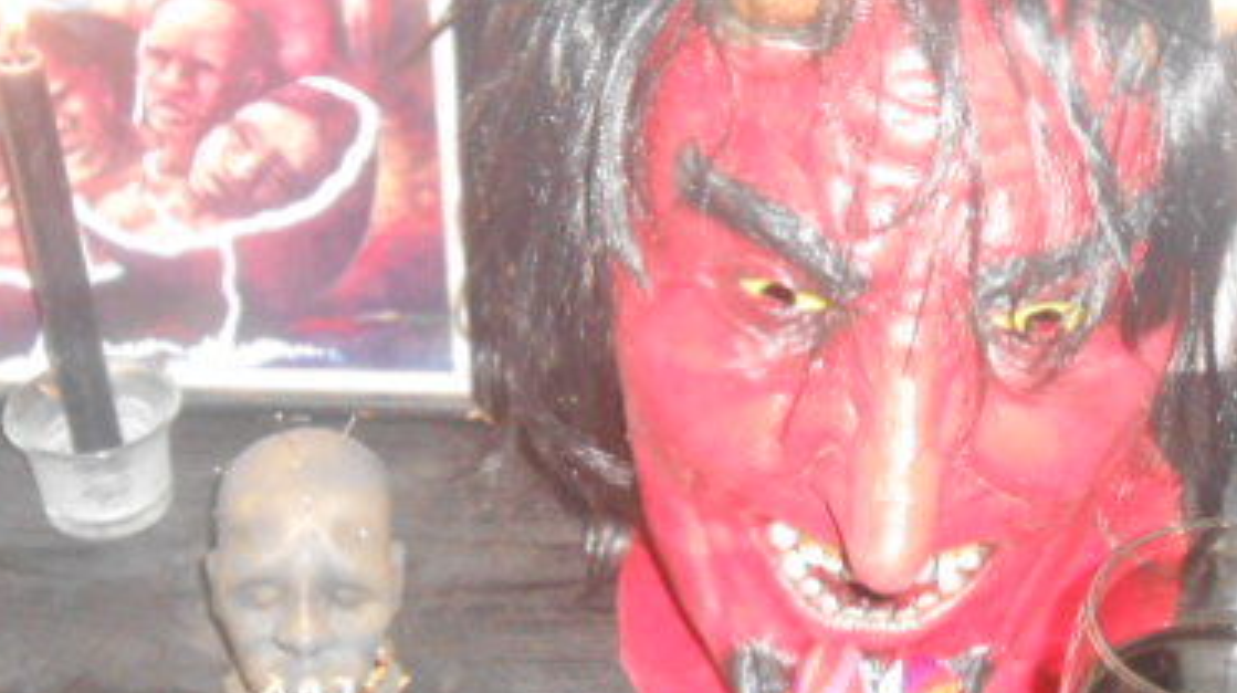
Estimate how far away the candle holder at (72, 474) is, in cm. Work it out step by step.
Opposite edges: (120, 360), (120, 540)
Actual size ≈ 6.1 cm
Apparent size = 540 − 360 = 180 px
Focal length ≈ 2700 px
Distance from the camera = focal length × actual size / apparent size = 2700 × 6.1 / 180 = 91.5 cm
